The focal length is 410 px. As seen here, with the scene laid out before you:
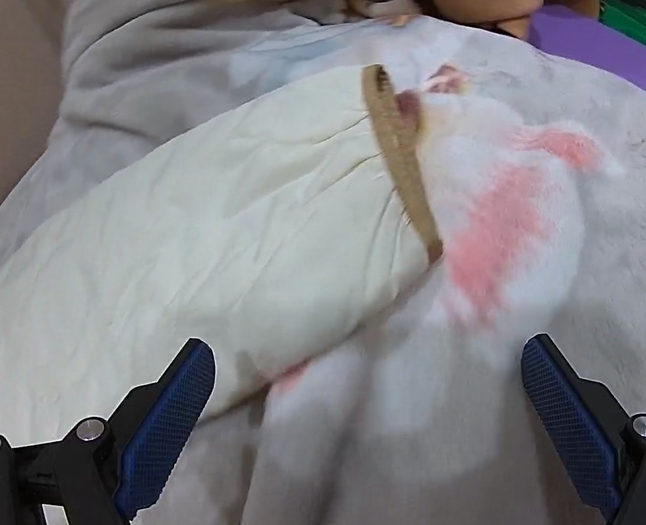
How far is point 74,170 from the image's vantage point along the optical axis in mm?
249

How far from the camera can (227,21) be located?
26.2 cm

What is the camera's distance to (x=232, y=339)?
132 millimetres

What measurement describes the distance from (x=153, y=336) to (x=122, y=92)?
189 mm

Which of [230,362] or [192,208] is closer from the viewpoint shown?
[230,362]

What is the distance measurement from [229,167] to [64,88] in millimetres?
254

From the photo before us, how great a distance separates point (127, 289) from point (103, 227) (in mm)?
53

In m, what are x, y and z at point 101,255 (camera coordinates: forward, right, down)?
(0.193, -0.118, -0.002)

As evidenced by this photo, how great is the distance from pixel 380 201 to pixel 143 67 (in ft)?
0.729

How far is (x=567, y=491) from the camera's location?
3.12 inches

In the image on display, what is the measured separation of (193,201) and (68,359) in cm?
10.9

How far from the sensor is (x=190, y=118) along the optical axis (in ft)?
0.715

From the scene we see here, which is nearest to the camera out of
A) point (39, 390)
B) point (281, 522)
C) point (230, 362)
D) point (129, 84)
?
point (281, 522)

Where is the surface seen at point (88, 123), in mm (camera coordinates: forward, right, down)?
(260, -183, -100)

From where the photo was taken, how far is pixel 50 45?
32.4 centimetres

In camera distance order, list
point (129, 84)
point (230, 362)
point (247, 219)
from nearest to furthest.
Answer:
1. point (230, 362)
2. point (247, 219)
3. point (129, 84)

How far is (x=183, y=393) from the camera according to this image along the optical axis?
0.096 m

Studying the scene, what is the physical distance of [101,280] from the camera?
0.610ft

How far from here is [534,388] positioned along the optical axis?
94 mm

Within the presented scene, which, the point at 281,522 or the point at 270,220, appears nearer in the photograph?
the point at 281,522

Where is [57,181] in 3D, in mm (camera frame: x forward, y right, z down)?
(258, -205, -56)

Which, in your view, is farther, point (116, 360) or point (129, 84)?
point (129, 84)

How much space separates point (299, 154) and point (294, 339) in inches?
2.88
